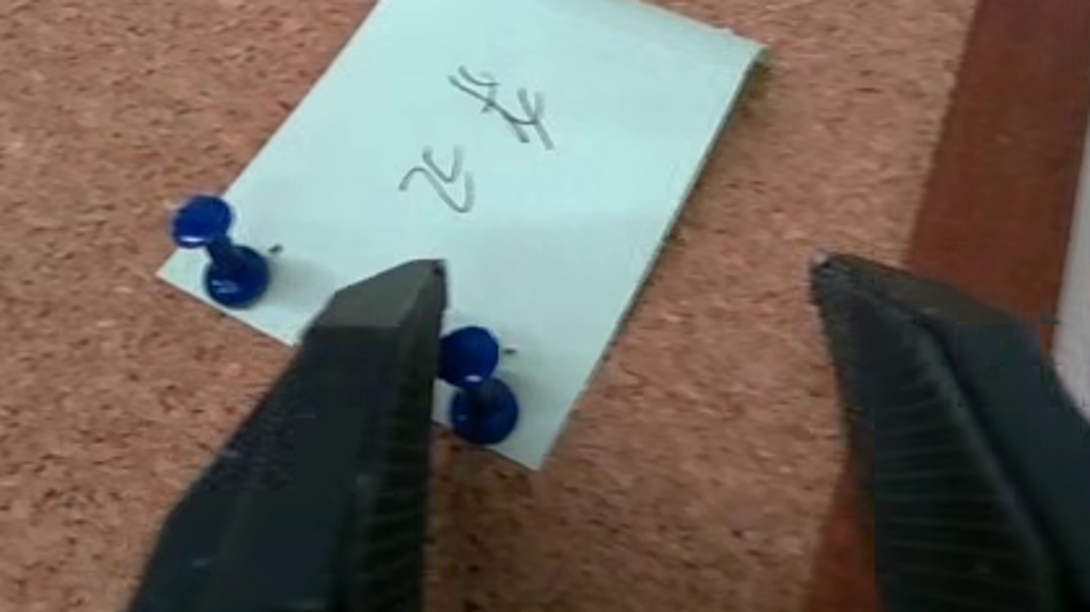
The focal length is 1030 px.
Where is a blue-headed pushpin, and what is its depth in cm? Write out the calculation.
Position in the image: (481, 408)
Edge pixels: (464, 327), (491, 443)
Apparent size = sqrt((491 - 464)**2 + (443 - 327)**2) = 119 px
Physical size ~ 1.3 cm
Distance = focal length * physical size / apparent size = 1030 * 1.3 / 119 = 11.3 cm
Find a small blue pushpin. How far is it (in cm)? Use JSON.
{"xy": [240, 276], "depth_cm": 11.3}
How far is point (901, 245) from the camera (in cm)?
12.3
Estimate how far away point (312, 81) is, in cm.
13.9
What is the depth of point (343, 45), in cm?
14.3
